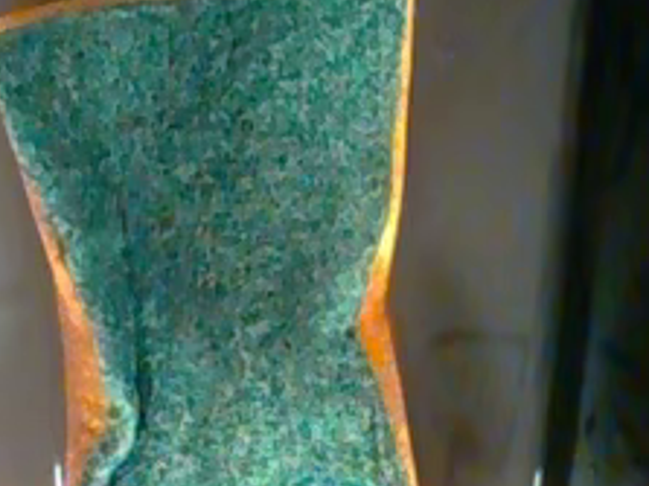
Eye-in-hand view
Estimate depth: the surface at (438, 176). Report lengths in centimeters.
=> ~14.0 centimetres
Depth estimate for the green-and-orange sponge at (225, 324), please. Report lengths in centimeters.
=> ~12.0 centimetres
I'd like to know the distance between the green-and-orange sponge at (225, 324) and the surface at (600, 266). Report lengths in centimeters.
=> ~5.4 centimetres
Quick check: how far is the surface at (144, 435) from the surface at (97, 103), in centimeters?
=> ~4.3 centimetres
Say the depth of the surface at (507, 161). Report lengths in centimeters.
=> ~14.0 centimetres
How much farther into the scene does the surface at (600, 266) lie than the surface at (97, 103), in centimeters?
=> ~2.0 centimetres
